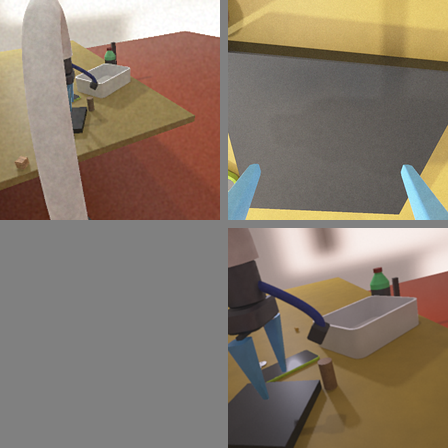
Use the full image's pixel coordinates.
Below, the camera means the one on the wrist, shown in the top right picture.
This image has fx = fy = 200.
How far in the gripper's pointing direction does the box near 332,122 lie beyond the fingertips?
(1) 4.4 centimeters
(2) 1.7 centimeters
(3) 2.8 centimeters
1
